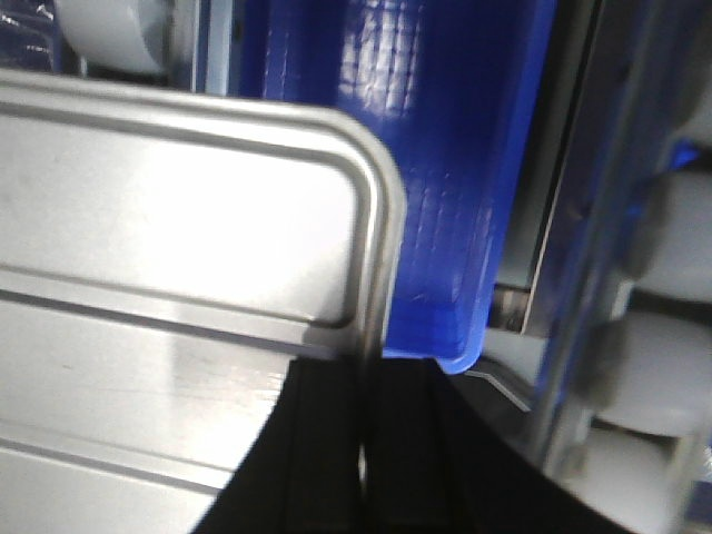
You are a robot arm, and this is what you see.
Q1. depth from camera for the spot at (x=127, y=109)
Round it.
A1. About 0.11m.

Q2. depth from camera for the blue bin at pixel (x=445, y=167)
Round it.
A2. About 0.66m.

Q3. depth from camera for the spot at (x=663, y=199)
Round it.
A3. About 0.16m.

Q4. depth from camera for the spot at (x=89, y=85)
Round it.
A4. About 0.11m.

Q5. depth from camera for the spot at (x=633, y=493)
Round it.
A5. About 0.18m.

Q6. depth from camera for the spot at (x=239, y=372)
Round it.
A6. About 0.13m.

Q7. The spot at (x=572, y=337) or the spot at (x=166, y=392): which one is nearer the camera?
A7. The spot at (x=166, y=392).

